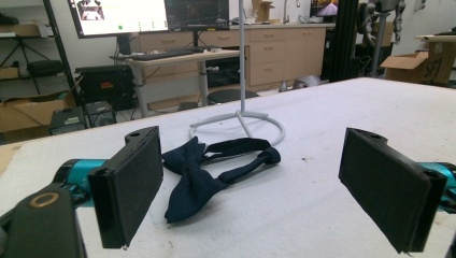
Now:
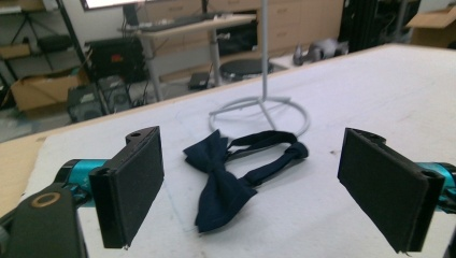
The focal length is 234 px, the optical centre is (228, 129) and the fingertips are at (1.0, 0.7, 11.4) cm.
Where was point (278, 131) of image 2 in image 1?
[253, 138]
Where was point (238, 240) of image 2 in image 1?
[206, 231]
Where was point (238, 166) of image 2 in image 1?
[213, 169]
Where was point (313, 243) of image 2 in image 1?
[279, 233]
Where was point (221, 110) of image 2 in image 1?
[201, 122]
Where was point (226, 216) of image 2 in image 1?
[194, 208]
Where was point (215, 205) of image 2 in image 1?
[185, 198]
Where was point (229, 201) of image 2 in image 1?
[199, 193]
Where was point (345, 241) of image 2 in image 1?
[309, 231]
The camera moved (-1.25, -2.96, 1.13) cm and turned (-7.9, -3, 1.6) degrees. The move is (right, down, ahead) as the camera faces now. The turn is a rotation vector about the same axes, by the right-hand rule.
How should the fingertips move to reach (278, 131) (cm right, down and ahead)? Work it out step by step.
Match in image 1: (253, 138)
Lens distortion: small
Corrected for the turn = (253, 138) rotated by (7.9, 3, -1.6) degrees = (265, 105)
Disparity in y = 105 - 131 = -26 px
Pixels from centre = 105 - 129 = -24 px
Depth = (focal length * move down - pixels from centre * move ahead) / disparity = (234 * (-2.96) - (-24) * 1.13) / (-26) = (-692.64 - (-27.12)) / (-26) = -665.52 / (-26) = 25.6 cm
Right of the camera = (x - centre x) * depth / focal length = (278 - 228) * 25.6 / 234 = 5.5 cm
Down from the camera = (y - centre y) * depth / focal length = (131 - 129) * 25.6 / 234 = 0.2 cm
From the fingertips = (right, down, depth) - fingertips = (5.5, 0.2, 25.6) - (1.0, 0.7, 11.4) = (4.5, -0.5, 14.2) cm
If I closed now, would that point be between the fingertips? no
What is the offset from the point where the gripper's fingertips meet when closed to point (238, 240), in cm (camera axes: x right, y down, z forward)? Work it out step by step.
Match in image 1: (206, 231)
Lens distortion: small
Corrected for the turn = (206, 231) rotated by (7.9, 3, -1.6) degrees = (221, 195)
Disparity in y = 195 - 240 = -45 px
Pixels from centre = 195 - 129 = 66 px
Depth = (focal length * move down - pixels from centre * move ahead) / disparity = (234 * (-2.96) - 66 * 1.13) / (-45) = (-692.64 - 74.58) / (-45) = -767.22 / (-45) = 17.0 cm
Right of the camera = (x - centre x) * depth / focal length = (238 - 228) * 17.0 / 234 = 0.7 cm
Down from the camera = (y - centre y) * depth / focal length = (240 - 129) * 17.0 / 234 = 8.1 cm
From the fingertips = (right, down, depth) - fingertips = (0.7, 8.1, 17.0) - (1.0, 0.7, 11.4) = (-0.3, 7.4, 5.6) cm
If I closed now, would that point be between the fingertips? no
